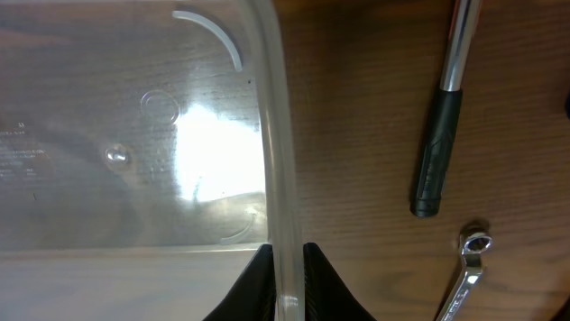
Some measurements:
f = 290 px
Operator: Estimate, in the real 3D scene, the distance from the point at (112, 39) to the point at (179, 111). Use centimetres.
Robot: About 4.5 centimeters.
Operator: Depth estimate for the point at (24, 145), please. Use centimetres.
Robot: About 16.6 centimeters.
Operator: how far away is the point at (24, 145) from the point at (332, 259)
Use centimetres.
Robot: About 20.8 centimeters.
Operator: Now find how far the point at (233, 164) is from the point at (265, 189). Use centimetres.
Robot: About 2.5 centimeters.
